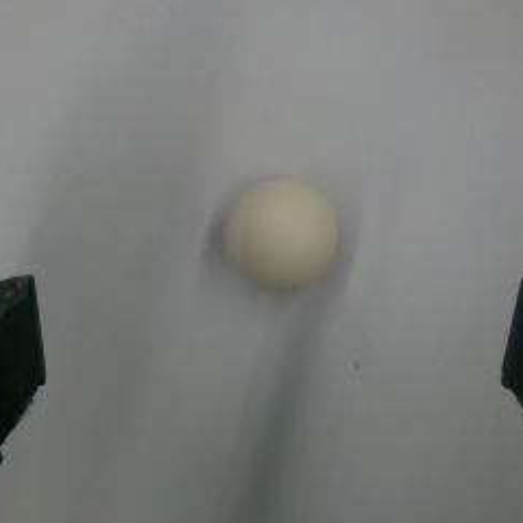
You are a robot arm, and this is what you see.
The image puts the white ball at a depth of 15.7 cm.
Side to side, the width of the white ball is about 3.8 cm.
